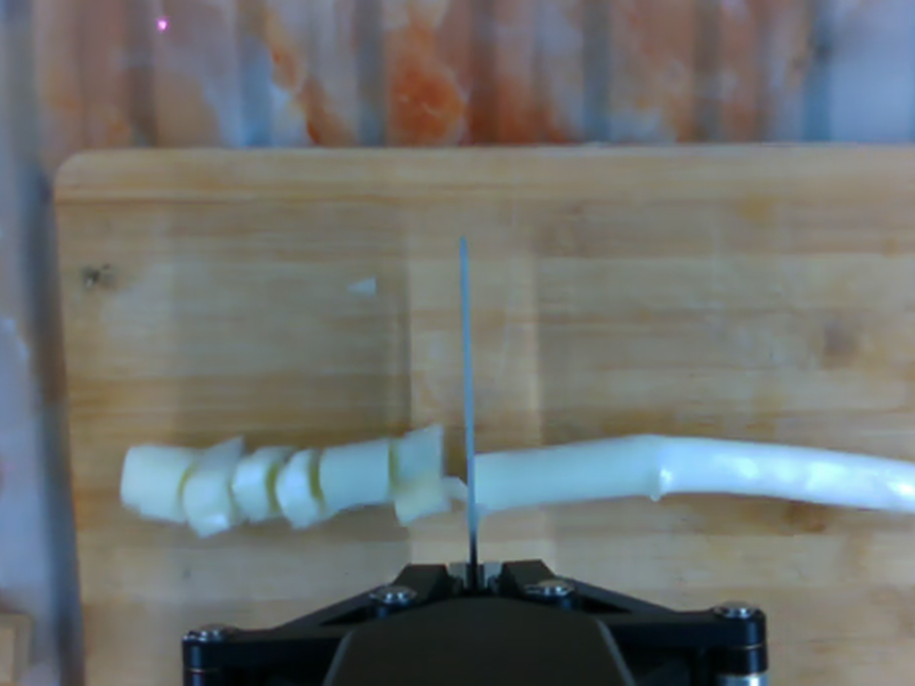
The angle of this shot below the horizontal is 84 deg.
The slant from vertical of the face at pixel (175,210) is 89 deg.
